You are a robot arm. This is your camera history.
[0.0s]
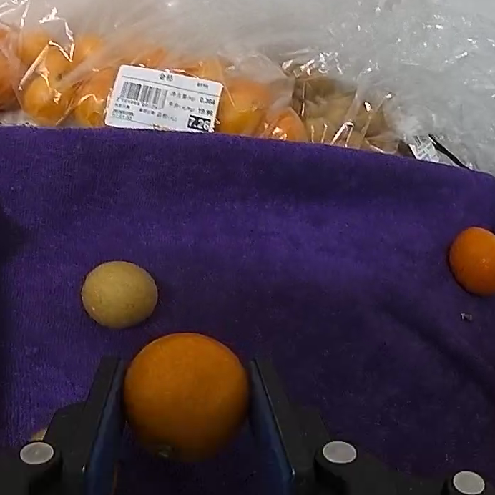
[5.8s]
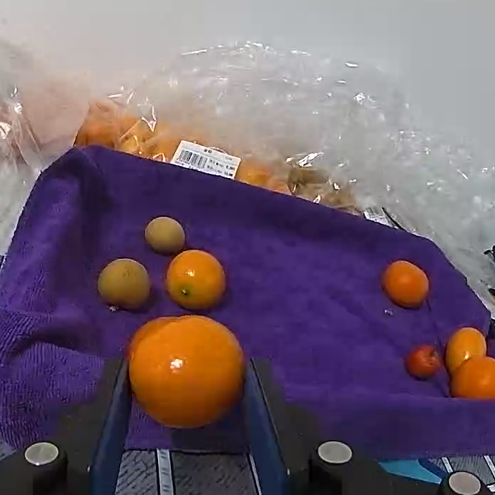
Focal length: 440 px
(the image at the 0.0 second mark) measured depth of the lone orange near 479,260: 7.9 inches
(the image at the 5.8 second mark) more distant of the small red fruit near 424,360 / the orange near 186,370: the small red fruit
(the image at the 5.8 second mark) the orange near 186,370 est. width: 1.2 inches
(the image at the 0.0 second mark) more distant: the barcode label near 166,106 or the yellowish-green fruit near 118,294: the barcode label
